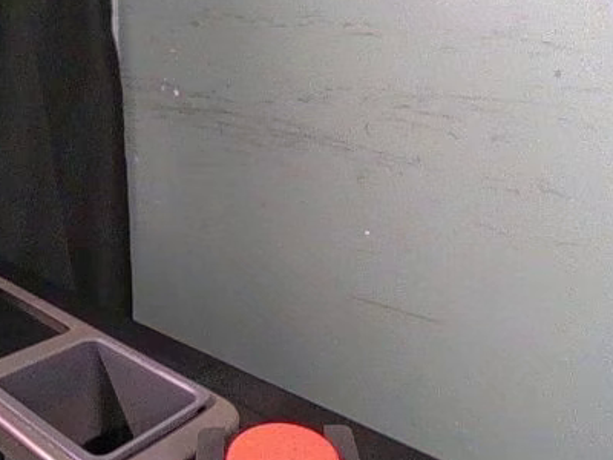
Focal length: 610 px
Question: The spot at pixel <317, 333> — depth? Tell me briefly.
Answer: 822 mm.

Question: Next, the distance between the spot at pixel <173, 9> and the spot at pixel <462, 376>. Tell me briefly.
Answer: Just about 603 mm.

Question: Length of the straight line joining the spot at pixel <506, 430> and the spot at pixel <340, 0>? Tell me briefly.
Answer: ~523 mm

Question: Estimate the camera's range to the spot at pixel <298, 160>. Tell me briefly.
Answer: About 771 mm.

